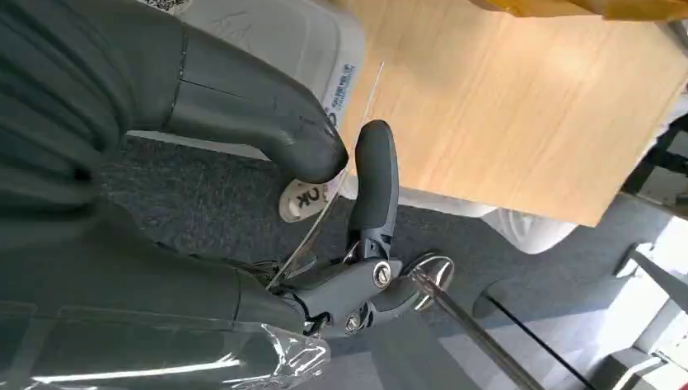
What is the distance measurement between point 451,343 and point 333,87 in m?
2.260

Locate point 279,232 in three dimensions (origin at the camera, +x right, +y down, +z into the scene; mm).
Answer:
(-205, 121, 1141)

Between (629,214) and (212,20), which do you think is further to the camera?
(629,214)

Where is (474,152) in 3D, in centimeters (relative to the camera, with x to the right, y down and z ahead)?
(11.3, -3.6, 30.9)

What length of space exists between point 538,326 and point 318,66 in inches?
121.51

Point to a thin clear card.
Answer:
(327, 207)

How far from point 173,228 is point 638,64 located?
999mm

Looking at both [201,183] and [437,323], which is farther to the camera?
[437,323]

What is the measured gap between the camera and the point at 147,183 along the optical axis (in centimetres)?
88.0

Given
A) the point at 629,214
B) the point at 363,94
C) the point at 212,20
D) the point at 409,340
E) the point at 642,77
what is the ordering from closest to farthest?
the point at 212,20, the point at 363,94, the point at 642,77, the point at 409,340, the point at 629,214

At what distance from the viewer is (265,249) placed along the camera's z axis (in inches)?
44.83

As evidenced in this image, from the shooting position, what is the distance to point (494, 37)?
10.22 inches

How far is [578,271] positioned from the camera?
2565 millimetres

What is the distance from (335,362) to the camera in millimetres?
1643

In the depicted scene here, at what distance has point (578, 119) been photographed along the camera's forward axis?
0.357 m

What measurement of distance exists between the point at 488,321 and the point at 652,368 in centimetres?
347.1

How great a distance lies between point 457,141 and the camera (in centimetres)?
29.3

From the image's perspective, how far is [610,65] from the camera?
1.123ft
